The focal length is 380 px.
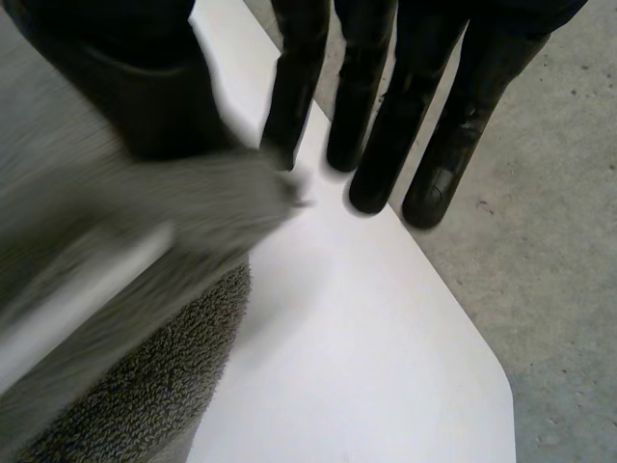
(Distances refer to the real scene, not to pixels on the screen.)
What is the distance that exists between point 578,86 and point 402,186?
239mm

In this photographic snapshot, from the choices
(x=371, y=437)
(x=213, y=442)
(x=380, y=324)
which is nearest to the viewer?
(x=213, y=442)

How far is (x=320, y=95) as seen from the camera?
1.913 ft

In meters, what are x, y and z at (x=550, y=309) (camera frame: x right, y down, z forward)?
(0.333, 0.109, 0.509)

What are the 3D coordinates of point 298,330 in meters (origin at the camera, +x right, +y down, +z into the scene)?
(-0.005, 0.070, 0.260)

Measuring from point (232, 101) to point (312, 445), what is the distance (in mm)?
332

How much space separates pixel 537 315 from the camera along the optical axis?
518 mm

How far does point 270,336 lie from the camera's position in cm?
23.8

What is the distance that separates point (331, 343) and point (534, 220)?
14.51 inches

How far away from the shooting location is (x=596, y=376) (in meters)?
0.503

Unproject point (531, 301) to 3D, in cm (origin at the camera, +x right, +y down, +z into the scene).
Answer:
(31.1, 10.0, 51.8)

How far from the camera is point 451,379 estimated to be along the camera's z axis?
392mm

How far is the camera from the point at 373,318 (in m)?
0.341

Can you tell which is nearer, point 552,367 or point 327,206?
point 327,206

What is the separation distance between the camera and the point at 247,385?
7.98 inches

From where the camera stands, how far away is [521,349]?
1.766ft

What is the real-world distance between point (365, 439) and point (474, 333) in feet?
1.168

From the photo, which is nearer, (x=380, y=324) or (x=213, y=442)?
(x=213, y=442)

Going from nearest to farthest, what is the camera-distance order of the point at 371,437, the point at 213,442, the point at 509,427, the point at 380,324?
1. the point at 213,442
2. the point at 371,437
3. the point at 380,324
4. the point at 509,427

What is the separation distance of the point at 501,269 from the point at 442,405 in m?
0.256

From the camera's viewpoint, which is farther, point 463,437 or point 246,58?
point 246,58

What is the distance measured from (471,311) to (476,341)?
0.050 metres

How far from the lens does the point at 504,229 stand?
1.683ft
